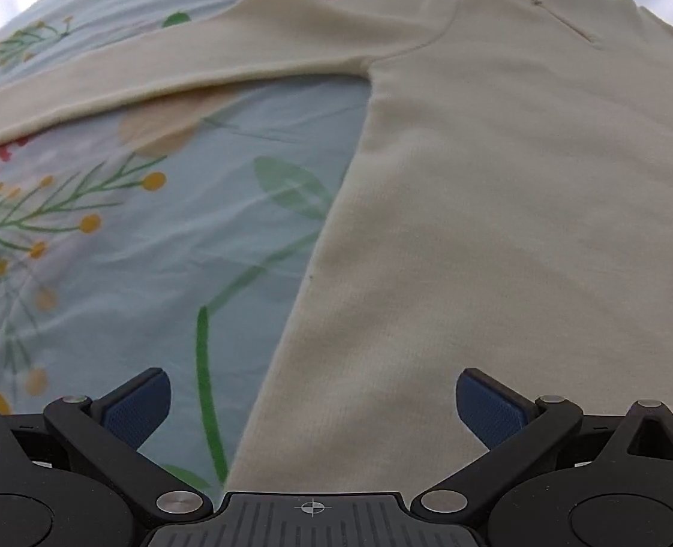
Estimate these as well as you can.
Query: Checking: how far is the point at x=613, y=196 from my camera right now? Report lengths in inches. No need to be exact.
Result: 8in.
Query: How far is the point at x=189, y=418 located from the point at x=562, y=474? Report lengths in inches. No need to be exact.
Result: 6in.
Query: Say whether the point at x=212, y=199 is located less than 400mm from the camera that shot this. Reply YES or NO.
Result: YES.
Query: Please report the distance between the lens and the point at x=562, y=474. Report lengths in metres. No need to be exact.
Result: 0.06m.
